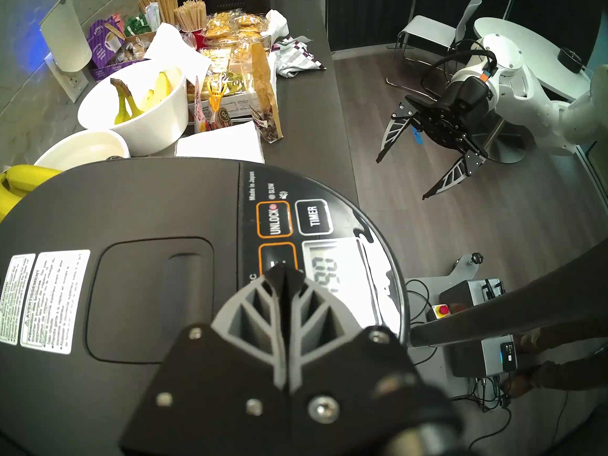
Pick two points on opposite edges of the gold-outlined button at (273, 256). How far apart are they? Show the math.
Physical size ≈ 1.8 cm
Edges: (259, 259), (296, 254)
Apparent size = √((296 − 259)² + (259 − 254)²) = 37 px
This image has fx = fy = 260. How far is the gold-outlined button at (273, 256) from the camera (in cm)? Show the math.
Distance = focal length × physical size ÷ apparent size = 260 × 1.8 ÷ 37 = 12.6 cm
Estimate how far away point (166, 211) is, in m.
0.135
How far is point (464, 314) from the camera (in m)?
0.674
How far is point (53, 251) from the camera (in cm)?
12.1
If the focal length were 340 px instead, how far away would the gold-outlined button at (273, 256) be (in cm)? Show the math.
Distance = focal length × physical size ÷ apparent size = 340 × 1.8 ÷ 37 = 16.5 cm
